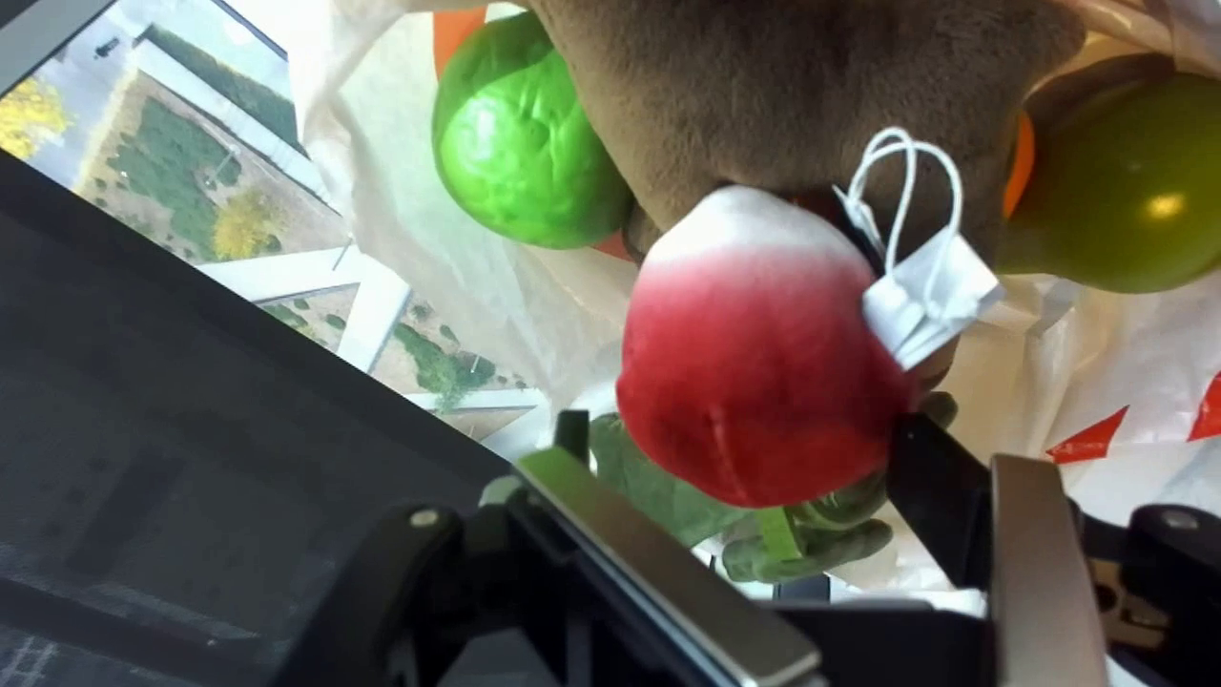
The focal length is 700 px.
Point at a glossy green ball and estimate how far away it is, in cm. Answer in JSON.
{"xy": [530, 134], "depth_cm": 19.6}
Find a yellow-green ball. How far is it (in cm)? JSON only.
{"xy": [1127, 191], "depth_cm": 20.0}
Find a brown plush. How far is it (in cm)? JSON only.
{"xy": [811, 86], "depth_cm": 15.2}
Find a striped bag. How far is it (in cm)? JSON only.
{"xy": [1154, 354], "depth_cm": 26.1}
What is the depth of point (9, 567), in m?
0.672
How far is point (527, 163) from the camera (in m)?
0.199
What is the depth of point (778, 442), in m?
0.147
